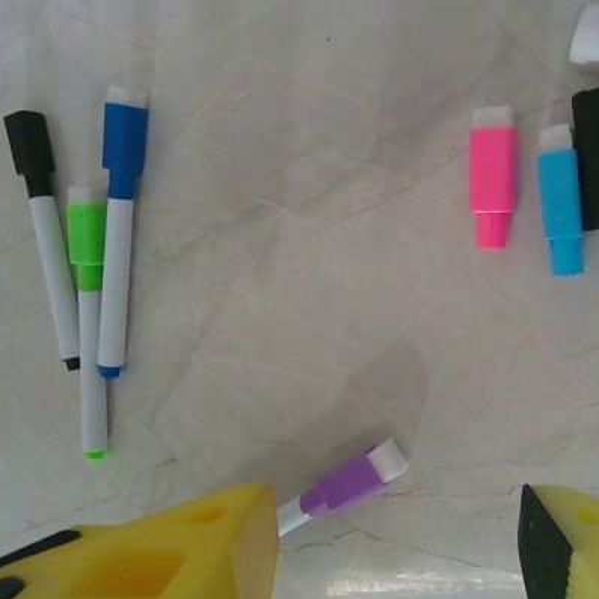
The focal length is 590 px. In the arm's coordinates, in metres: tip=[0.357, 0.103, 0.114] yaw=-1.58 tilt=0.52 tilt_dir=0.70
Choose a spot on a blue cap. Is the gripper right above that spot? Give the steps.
Blue cap: at (560, 207)
Spot straight below the gripper: (508, 379)
Error right in the image ≈ 0.018 m
Error up in the image ≈ 0.052 m
Image right, in the arm's axes = (cos(yaw), sin(yaw)) = (cos(-1.58), sin(-1.58)) = (-0.009, -1.000)
Image up, in the arm's axes = (-sin(yaw), cos(yaw)) = (1.000, -0.009)
Move = error right * image right + error up * image up = 0.018 * (-0.009, -1.000) + 0.052 * (1.000, -0.009) = (0.052, -0.018) m
Target = tip + move = (0.357, 0.103) + (0.052, -0.018) = (0.409, 0.085) m
Length of the move = sqrt(0.052^2 + (-0.018)^2) = 0.055 m
Lined up (within 0.02 m)? 0.055 >= 0.02, so no
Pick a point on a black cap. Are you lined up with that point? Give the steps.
Black cap: at (29, 148)
Spot straight below the gripper: (508, 379)
Error right in the image ≈ -0.192 m
Error up in the image ≈ 0.084 m
Image right, in the arm's axes = (cos(yaw), sin(yaw)) = (cos(-1.58), sin(-1.58)) = (-0.009, -1.000)
Image up, in the arm's axes = (-sin(yaw), cos(yaw)) = (1.000, -0.009)
Move = error right * image right + error up * image up = -0.192 * (-0.009, -1.000) + 0.084 * (1.000, -0.009) = (0.086, 0.191) m
Target = tip + move = (0.357, 0.103) + (0.086, 0.191) = (0.443, 0.294) m
Length of the move = sqrt(0.086^2 + 0.191^2) = 0.209 m
Lined up (within 0.02 m)? 0.209 >= 0.02, so no
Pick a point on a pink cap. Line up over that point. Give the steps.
Pink cap: at (491, 177)
Spot straight below the gripper: (508, 379)
Error right in the image ≈ -0.003 m
Error up in the image ≈ 0.062 m
Image right, in the arm's axes = (cos(yaw), sin(yaw)) = (cos(-1.58), sin(-1.58)) = (-0.009, -1.000)
Image up, in the arm's axes = (-sin(yaw), cos(yaw)) = (1.000, -0.009)
Move = error right * image right + error up * image up = -0.003 * (-0.009, -1.000) + 0.062 * (1.000, -0.009) = (0.062, 0.002) m
Target = tip + move = (0.357, 0.103) + (0.062, 0.002) = (0.419, 0.105) m
Length of the move = sqrt(0.062^2 + 0.002^2) = 0.062 m
Lined up already (within 0.02 m)? 0.062 >= 0.02, so no
